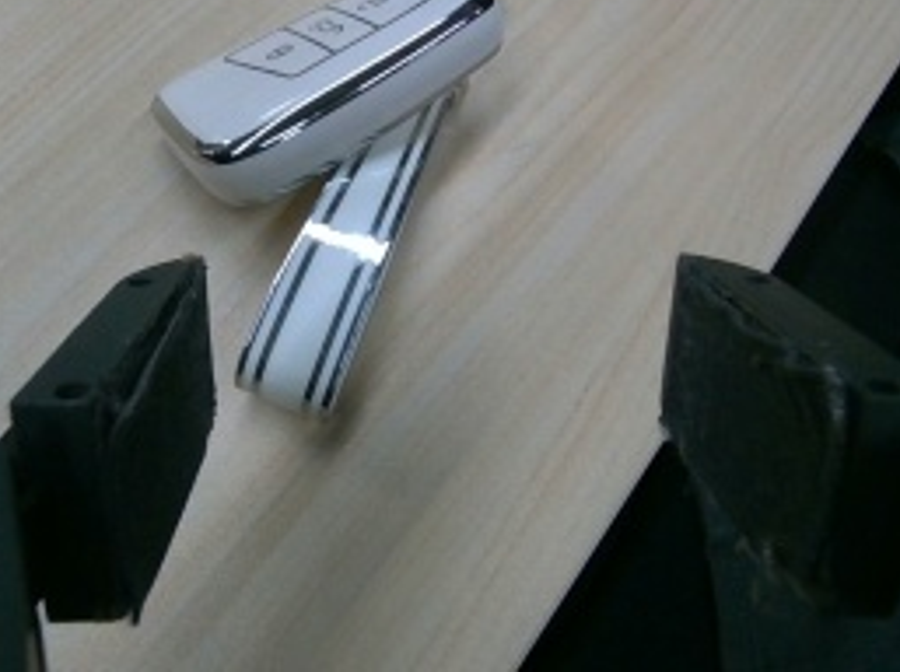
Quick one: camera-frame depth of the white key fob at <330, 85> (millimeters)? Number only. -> 136
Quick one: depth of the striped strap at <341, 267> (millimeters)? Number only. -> 135
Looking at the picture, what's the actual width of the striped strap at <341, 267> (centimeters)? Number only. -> 1.6
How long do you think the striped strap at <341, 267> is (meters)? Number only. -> 0.055
